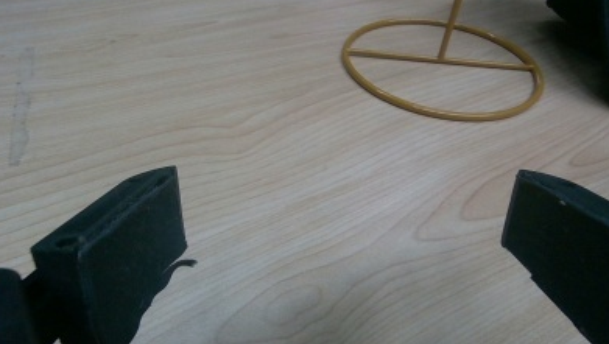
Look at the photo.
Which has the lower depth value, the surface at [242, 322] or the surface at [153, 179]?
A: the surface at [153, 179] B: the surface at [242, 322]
A

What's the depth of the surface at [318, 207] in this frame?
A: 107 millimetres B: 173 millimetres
B

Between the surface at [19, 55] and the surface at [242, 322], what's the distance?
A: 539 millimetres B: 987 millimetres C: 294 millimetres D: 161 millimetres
C

